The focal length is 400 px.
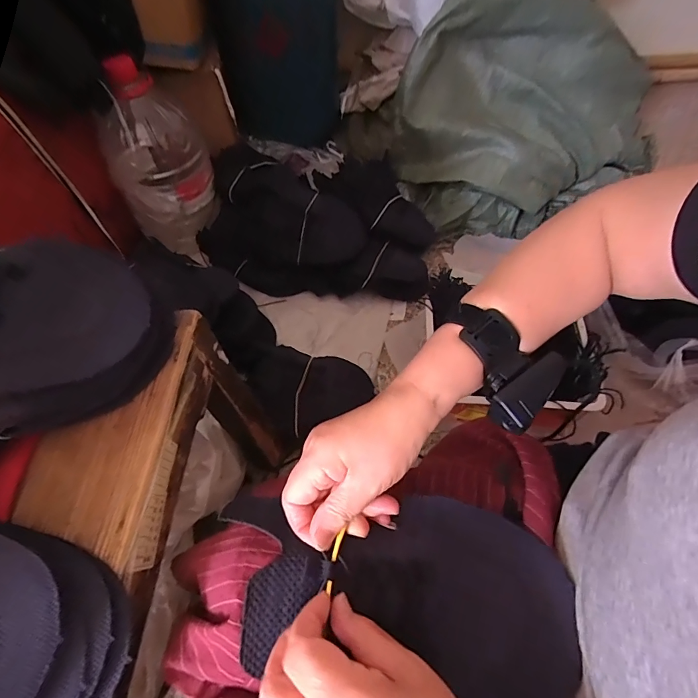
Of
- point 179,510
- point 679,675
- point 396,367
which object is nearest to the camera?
point 679,675

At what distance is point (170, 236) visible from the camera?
105.3cm

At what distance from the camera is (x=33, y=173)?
0.698 metres

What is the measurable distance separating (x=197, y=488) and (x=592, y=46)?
4.625ft

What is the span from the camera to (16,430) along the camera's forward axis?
0.305 m

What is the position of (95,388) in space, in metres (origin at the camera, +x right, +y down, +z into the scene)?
(-0.204, 0.032, 0.322)

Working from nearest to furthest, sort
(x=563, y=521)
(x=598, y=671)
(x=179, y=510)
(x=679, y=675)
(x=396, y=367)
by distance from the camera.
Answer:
(x=679, y=675) → (x=598, y=671) → (x=563, y=521) → (x=179, y=510) → (x=396, y=367)

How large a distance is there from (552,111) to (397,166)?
0.437 m

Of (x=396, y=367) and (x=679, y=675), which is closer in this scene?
(x=679, y=675)

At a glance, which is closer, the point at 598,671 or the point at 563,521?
the point at 598,671

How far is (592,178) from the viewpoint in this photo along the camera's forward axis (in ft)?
4.038

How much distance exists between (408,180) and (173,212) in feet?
2.027

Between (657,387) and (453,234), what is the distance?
589 millimetres

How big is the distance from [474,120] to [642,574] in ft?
3.482

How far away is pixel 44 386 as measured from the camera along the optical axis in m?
0.300

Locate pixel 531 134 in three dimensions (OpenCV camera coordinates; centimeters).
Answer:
(48.2, -56.6, 106.0)

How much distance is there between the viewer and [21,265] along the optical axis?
0.330 metres

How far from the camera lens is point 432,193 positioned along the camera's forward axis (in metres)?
1.084

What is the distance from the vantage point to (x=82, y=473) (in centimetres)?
33.7

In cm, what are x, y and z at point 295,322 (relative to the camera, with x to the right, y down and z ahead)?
(-13.0, -6.4, 96.2)

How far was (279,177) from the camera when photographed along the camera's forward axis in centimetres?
102.6

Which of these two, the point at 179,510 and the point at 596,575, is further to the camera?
the point at 179,510

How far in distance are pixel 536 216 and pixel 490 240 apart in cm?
19.2
